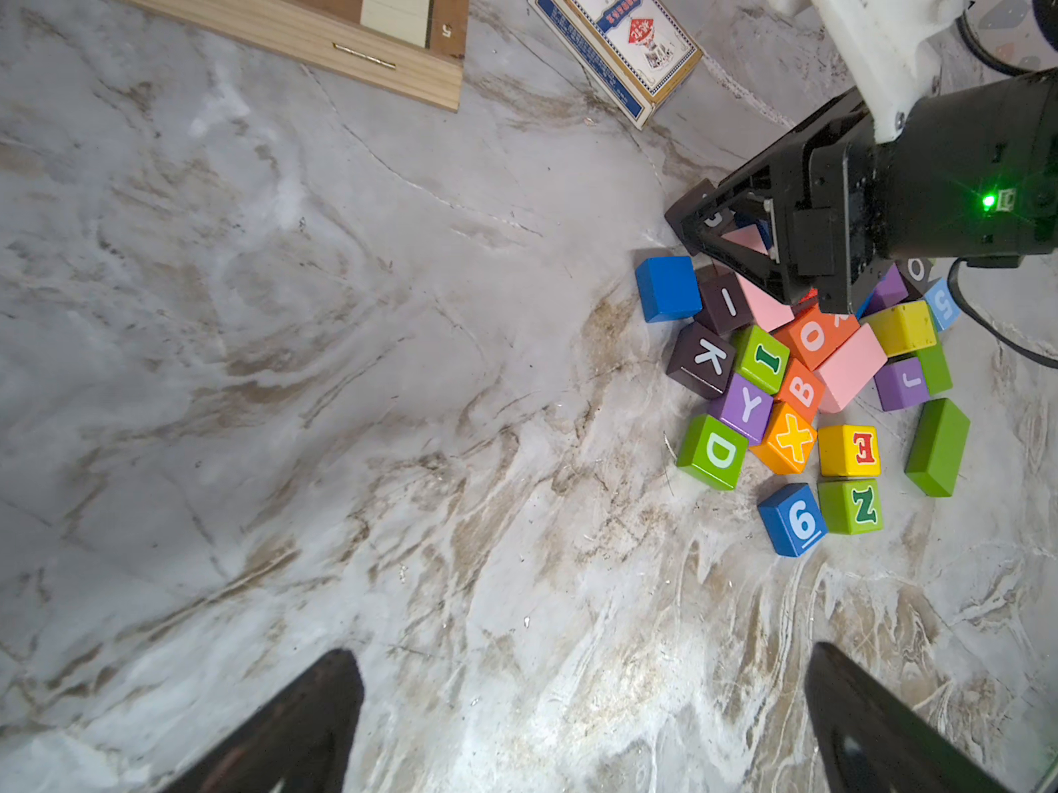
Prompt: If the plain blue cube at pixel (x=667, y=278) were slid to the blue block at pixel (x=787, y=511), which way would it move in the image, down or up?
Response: down

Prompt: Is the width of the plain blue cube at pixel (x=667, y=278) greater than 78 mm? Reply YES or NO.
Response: NO

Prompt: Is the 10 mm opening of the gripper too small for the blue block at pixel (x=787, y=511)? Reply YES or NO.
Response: YES

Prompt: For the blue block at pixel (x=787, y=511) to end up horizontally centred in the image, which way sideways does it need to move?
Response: left

